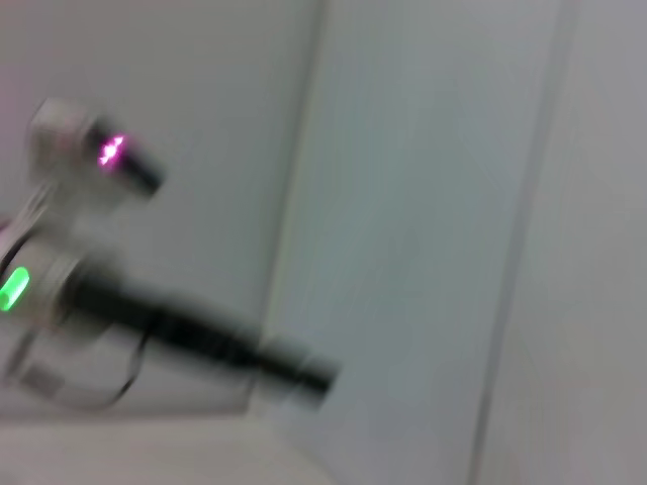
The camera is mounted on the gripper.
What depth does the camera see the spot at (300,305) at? 76.4 centimetres.
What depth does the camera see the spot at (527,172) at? 50.5 centimetres.
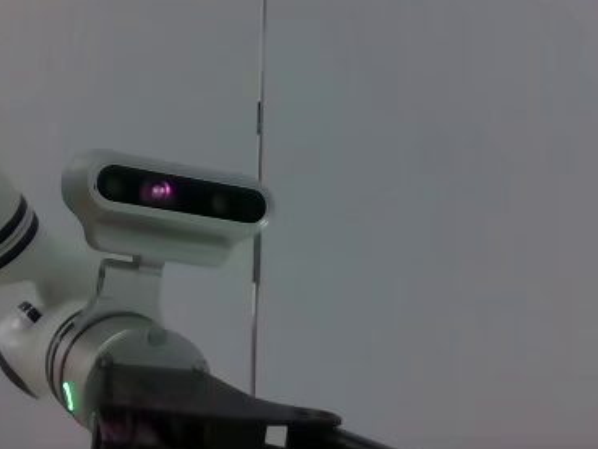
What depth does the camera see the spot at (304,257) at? 76.8 centimetres.
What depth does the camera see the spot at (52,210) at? 74.4 centimetres.
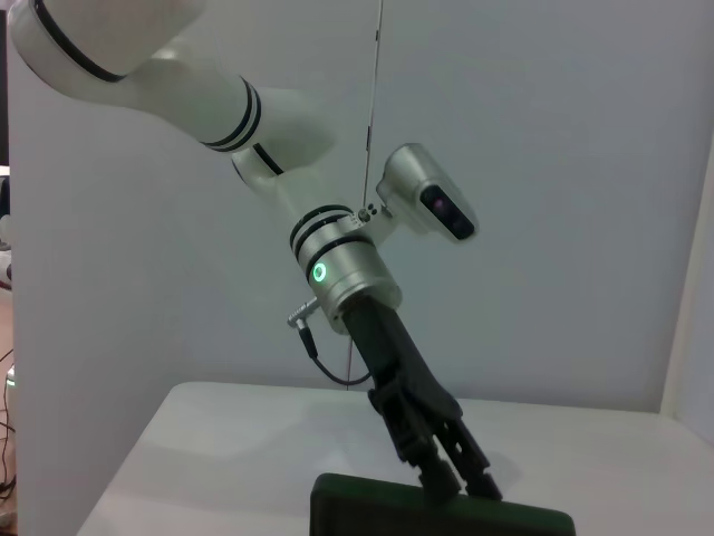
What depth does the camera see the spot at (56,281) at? 75.3 centimetres.
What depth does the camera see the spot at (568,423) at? 74.9 centimetres.
